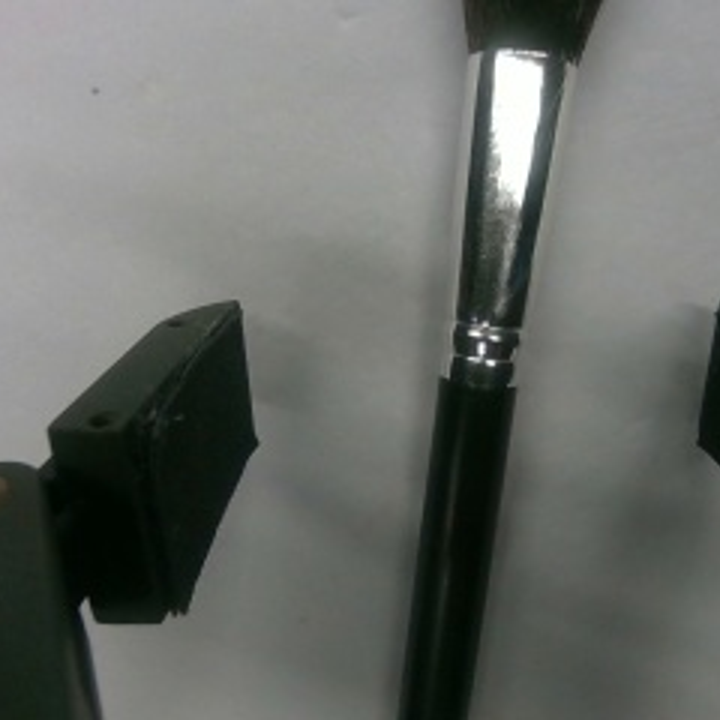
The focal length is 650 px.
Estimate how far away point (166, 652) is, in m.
0.115
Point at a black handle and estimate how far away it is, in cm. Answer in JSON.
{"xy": [472, 412], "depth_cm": 9.7}
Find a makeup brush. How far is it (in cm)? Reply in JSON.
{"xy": [526, 34], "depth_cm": 8.9}
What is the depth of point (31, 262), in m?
0.106
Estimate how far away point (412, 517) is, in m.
0.108
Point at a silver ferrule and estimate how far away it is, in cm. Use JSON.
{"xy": [517, 79], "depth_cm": 9.0}
